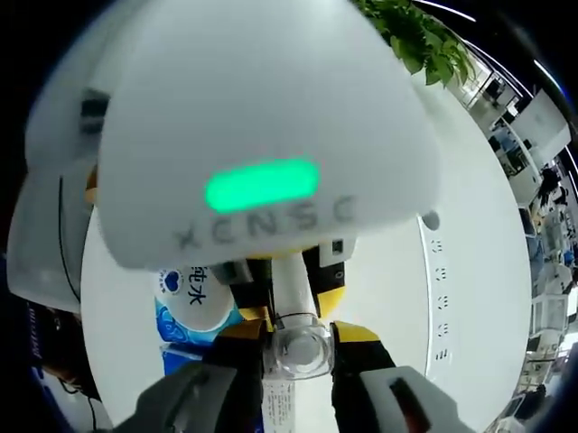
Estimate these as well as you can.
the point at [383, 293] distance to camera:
201 millimetres
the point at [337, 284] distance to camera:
118 millimetres
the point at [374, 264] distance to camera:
212 millimetres
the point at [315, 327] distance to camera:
90 millimetres
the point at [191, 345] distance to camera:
124 millimetres
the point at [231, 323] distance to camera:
128 millimetres
